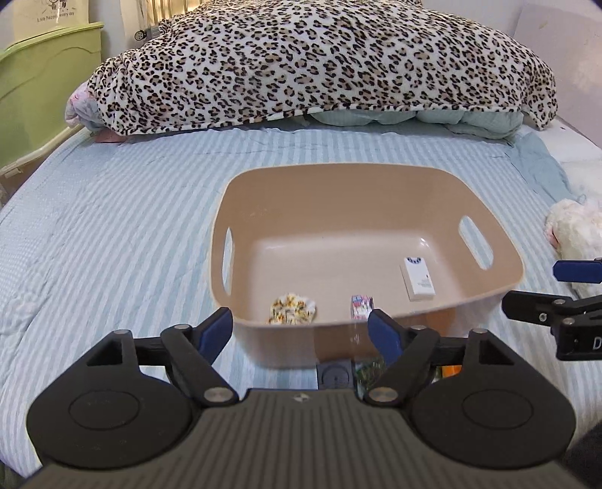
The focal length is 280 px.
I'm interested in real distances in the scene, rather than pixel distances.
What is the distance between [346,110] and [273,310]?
54.7cm

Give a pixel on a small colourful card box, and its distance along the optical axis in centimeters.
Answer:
[361, 307], 30.7 centimeters

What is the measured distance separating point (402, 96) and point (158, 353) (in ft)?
2.338

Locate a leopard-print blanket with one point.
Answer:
(320, 63)

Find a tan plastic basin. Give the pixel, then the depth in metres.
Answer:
[376,180], 0.340 metres

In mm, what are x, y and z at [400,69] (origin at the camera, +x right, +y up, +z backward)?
(232, 415, -541)

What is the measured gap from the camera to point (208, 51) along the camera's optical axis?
56.1 centimetres

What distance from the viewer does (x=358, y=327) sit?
0.603 ft

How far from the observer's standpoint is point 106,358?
75 millimetres

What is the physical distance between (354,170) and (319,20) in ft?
1.547

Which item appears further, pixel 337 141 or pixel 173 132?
pixel 173 132

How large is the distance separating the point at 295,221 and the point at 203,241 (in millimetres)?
135

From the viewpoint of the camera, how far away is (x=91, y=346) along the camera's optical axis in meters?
0.260

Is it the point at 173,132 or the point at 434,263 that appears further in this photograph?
the point at 173,132

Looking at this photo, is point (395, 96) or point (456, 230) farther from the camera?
point (395, 96)

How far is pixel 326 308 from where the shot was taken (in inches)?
12.51

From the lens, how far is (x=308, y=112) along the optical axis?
0.636 metres

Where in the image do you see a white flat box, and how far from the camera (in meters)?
(418, 279), 0.331 meters

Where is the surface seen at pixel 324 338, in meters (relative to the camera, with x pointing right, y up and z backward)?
(0.016, -0.067, -0.194)

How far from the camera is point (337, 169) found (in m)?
0.325

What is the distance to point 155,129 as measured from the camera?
2.119 feet
